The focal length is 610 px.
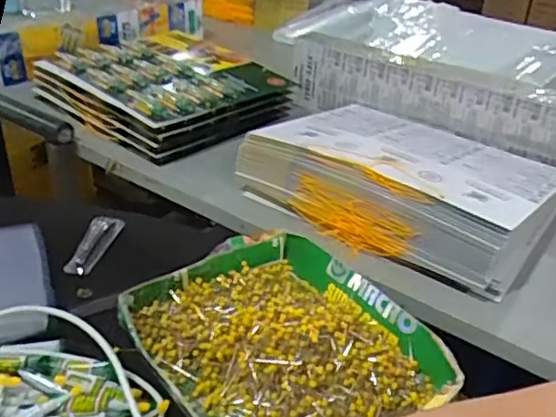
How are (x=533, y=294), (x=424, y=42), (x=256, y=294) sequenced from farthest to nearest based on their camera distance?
(x=424, y=42)
(x=533, y=294)
(x=256, y=294)

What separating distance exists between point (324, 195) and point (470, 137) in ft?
1.031

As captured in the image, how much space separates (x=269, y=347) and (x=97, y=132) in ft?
1.562

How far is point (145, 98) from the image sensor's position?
83.9 centimetres

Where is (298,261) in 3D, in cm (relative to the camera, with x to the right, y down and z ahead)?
(2.2, 5.6, 64.2)

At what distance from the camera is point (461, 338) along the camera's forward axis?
24.15 inches

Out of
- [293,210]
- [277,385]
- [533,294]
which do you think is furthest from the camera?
[293,210]

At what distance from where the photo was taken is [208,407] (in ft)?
1.602

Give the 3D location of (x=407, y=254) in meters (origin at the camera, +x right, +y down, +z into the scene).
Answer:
(0.141, 0.050, 0.659)

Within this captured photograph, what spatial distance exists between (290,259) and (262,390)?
17.9cm

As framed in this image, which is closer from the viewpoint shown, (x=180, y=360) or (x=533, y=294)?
(x=180, y=360)

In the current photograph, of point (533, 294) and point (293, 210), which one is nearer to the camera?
point (533, 294)

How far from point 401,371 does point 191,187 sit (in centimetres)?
36.0

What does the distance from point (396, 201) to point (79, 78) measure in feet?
1.600

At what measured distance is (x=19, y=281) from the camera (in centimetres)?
57.2

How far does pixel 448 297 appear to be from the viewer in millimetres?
643

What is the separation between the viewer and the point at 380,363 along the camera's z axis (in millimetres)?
522

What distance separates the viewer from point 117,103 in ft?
2.672

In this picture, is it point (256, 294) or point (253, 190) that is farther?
point (253, 190)

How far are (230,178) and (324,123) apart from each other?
143 millimetres

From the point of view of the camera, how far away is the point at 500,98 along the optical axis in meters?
0.867

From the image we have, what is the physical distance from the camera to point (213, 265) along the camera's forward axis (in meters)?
0.603

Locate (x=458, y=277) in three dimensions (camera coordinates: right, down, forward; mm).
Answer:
(188, 72, 633)
